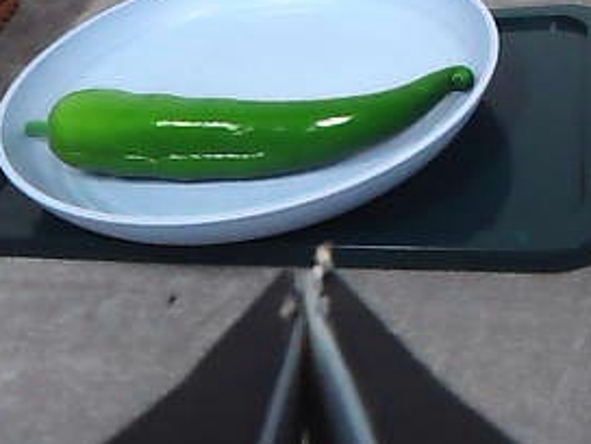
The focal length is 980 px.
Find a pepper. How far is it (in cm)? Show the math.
Location: (98, 129)
Edges: (49, 142), (418, 118)
Span in pixels = √((418 − 49)² + (142 − 118)²) = 370 px
Real span ≈ 13.7 cm
Depth = focal length × real span / span in pixels = 980 × 13.7 / 370 = 36.3 cm
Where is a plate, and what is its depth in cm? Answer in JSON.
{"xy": [292, 27], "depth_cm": 44.9}
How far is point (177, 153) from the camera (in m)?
0.356
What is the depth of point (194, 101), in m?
0.362
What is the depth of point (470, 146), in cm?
36.3
